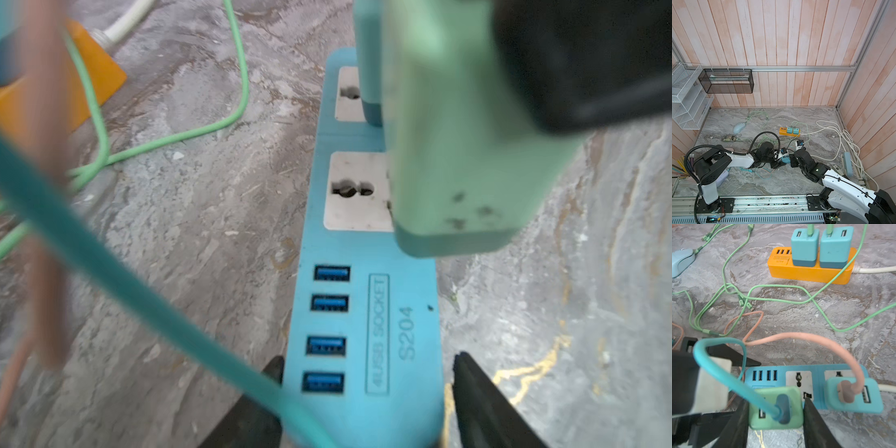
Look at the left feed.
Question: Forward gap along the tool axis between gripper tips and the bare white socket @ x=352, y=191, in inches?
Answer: 1.4in.

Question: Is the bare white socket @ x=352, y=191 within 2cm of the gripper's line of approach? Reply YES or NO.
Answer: NO.

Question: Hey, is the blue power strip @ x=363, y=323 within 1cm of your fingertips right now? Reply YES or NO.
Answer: NO.

